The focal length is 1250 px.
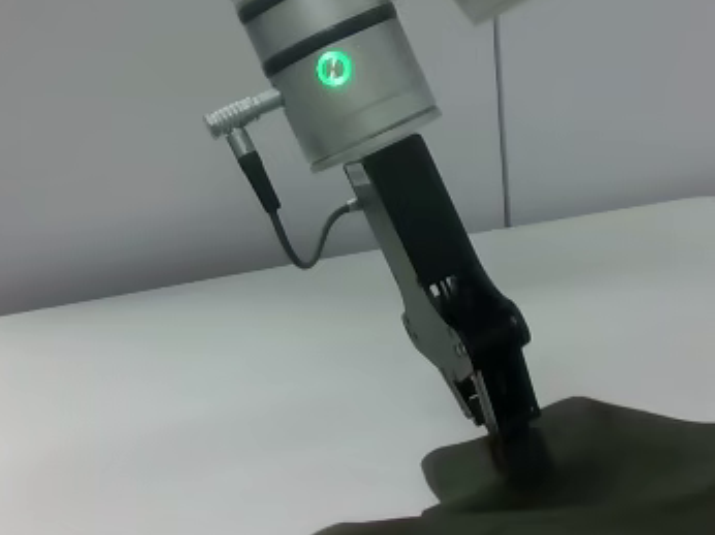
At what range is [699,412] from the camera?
0.610 meters

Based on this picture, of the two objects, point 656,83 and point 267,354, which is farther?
point 656,83

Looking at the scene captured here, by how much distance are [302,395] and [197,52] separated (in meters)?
0.274

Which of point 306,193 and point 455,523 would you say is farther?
point 306,193

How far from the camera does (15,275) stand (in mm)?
855

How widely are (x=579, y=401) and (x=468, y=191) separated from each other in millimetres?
309

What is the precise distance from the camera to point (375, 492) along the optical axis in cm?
56.9

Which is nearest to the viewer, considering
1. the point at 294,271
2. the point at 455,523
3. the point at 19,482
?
the point at 455,523

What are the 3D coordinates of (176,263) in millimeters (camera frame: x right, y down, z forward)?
(-127, -3, 874)

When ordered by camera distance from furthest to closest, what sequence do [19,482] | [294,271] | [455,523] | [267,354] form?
[294,271] → [267,354] → [19,482] → [455,523]

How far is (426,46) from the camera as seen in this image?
2.806ft

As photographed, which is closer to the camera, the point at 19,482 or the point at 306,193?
the point at 19,482

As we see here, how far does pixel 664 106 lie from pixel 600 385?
0.334 metres

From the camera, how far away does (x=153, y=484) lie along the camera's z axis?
23.36 inches

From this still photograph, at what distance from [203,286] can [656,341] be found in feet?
1.005

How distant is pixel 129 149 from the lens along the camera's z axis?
0.839 metres

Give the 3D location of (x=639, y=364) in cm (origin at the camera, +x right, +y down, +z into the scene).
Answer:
(14.8, 5.1, 66.6)

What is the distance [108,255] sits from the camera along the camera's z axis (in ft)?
2.831

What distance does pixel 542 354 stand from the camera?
689 millimetres

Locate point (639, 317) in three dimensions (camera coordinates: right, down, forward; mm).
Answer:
(160, 28, 722)

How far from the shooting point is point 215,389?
2.251 feet

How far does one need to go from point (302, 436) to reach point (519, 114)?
0.357 m

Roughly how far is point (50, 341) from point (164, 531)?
0.252 metres
